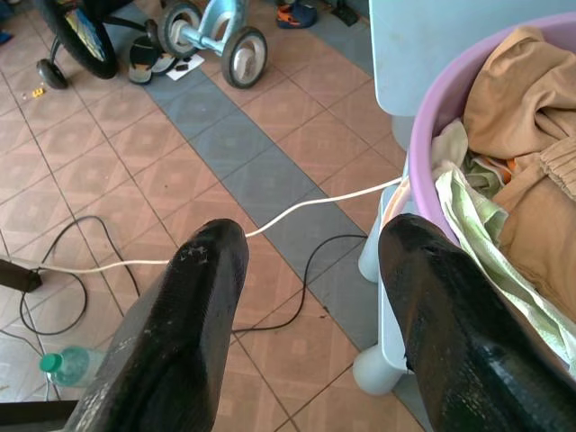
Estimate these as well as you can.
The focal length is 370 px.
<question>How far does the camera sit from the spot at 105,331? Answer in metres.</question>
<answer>0.901</answer>
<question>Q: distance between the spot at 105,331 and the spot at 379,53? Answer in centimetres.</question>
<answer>88.3</answer>
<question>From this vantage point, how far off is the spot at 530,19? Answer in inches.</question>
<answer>13.6</answer>
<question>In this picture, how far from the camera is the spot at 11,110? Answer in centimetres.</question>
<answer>127.2</answer>
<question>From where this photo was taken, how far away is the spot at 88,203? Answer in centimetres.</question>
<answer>106.2</answer>
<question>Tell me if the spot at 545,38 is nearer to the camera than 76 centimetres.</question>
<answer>yep</answer>
